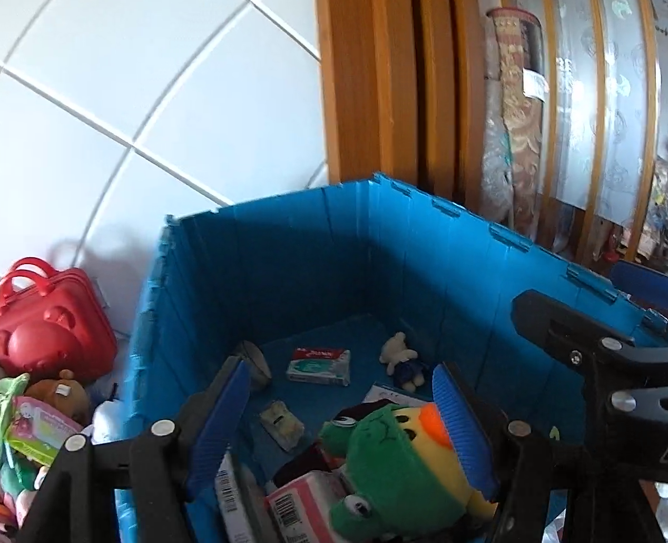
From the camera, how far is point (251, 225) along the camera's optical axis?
0.544m

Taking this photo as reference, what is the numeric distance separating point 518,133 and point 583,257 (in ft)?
1.804

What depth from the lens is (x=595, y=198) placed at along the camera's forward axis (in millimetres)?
872

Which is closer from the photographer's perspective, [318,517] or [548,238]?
[318,517]

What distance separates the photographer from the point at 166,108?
1.792 feet

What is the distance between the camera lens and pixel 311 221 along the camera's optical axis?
582mm

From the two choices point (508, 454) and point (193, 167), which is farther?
point (193, 167)

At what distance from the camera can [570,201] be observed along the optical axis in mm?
1024

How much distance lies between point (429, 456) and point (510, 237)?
0.835ft

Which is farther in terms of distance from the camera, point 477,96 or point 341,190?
point 477,96

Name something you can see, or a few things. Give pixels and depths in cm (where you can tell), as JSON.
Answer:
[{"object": "small plush", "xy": [399, 359], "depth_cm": 53.1}, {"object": "crate", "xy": [313, 265], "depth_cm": 61.4}, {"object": "red bear-shaped case", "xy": [49, 328]}, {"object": "tissue pack", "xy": [318, 366], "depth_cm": 55.3}, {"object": "duck", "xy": [392, 471], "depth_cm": 18.6}]

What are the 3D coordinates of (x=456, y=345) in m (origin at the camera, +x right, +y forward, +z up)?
(0.179, 0.442, -0.107)

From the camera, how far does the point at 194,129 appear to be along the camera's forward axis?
596mm

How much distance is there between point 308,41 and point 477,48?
46.8cm

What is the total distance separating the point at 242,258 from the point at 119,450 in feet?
1.676

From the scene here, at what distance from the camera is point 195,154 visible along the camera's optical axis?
2.034ft

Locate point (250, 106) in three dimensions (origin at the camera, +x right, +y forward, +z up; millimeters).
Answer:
(-185, 635, 365)

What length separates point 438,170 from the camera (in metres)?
0.790
